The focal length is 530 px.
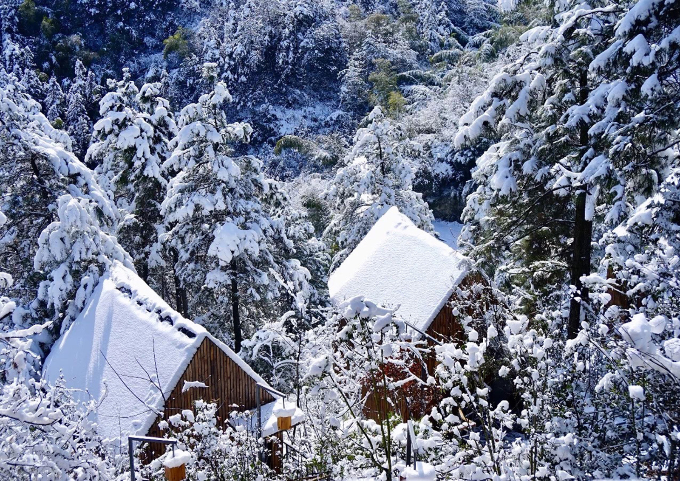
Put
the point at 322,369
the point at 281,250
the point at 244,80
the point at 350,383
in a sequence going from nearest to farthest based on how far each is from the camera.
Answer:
the point at 322,369, the point at 350,383, the point at 281,250, the point at 244,80

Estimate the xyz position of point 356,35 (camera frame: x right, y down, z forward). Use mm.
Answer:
(1402, -17104, 43938)

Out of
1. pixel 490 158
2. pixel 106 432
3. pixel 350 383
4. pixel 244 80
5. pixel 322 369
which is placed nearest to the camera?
pixel 322 369

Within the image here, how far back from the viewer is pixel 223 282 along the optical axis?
13492 mm

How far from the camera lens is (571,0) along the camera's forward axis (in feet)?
28.5

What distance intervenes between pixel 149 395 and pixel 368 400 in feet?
14.1

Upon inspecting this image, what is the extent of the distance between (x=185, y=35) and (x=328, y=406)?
154 ft

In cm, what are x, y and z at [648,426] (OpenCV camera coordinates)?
(231, 139, 394)

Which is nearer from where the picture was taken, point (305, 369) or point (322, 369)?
point (322, 369)

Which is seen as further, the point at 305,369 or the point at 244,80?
the point at 244,80

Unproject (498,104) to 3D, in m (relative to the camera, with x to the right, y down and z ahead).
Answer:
(2.67, -2.30, 8.87)

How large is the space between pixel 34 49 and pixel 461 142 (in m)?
46.5

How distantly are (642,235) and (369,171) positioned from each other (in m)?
15.2

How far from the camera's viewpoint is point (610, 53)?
717cm

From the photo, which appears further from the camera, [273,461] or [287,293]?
[287,293]

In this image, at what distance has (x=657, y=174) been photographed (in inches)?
293

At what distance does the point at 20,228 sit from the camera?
1366cm

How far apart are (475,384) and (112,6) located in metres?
54.6

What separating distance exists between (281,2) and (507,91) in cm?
3907

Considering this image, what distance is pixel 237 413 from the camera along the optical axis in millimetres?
7363

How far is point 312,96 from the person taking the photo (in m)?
42.4

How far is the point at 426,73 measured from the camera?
1479 inches

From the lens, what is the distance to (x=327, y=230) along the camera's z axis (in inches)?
837
